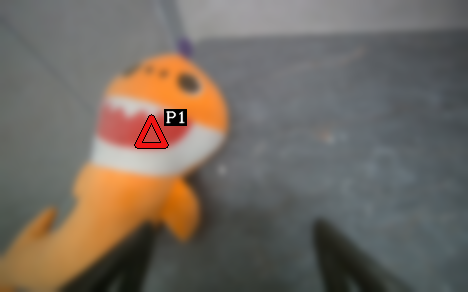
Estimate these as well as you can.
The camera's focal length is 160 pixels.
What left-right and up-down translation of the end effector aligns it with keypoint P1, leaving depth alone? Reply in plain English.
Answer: Before approaching keypoint P1, the arm must first move 6 cm left and 4 cm up.
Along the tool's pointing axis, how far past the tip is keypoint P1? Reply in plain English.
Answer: The gripper's remaining advance to be level with keypoint P1 is 5 cm.
